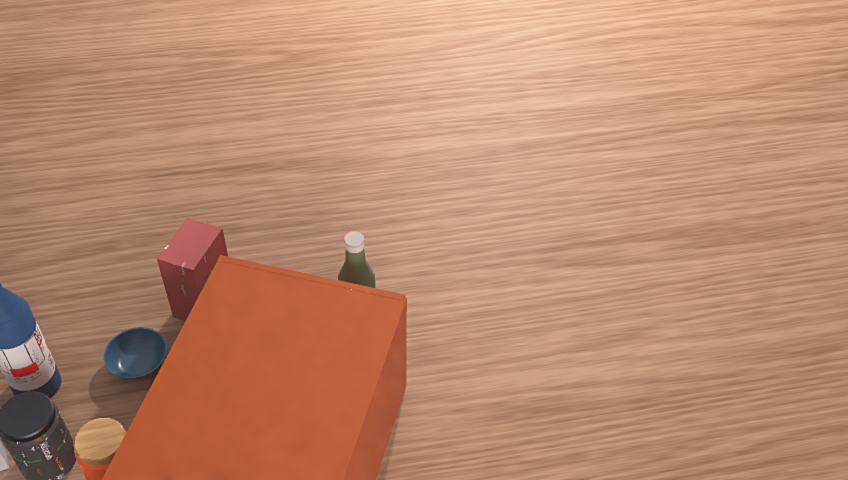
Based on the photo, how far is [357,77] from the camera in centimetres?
215.4

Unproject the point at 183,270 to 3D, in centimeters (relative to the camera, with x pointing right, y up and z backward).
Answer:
(-38.4, -4.9, -159.7)

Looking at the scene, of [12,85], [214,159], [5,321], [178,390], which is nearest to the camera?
[178,390]

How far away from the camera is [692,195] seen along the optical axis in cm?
193.1

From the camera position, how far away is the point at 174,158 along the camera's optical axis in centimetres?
197.9

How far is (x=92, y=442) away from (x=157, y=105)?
35.58 inches

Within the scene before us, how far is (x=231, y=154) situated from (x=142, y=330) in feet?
1.52

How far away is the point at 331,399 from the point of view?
4.405ft

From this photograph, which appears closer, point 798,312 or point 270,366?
point 270,366

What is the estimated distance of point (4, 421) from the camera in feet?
4.67

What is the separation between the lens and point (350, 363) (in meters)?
1.38

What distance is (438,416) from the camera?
1593 millimetres

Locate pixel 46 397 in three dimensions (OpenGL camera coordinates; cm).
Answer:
(-54.8, -22.8, -145.0)

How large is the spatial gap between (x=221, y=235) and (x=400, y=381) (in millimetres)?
387

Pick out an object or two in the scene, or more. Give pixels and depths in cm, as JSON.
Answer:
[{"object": "jar", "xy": [37, 436], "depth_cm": 141.7}]

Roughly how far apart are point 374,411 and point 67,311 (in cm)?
65.1

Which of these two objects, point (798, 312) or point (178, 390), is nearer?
point (178, 390)

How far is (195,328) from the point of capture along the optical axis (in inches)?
55.83
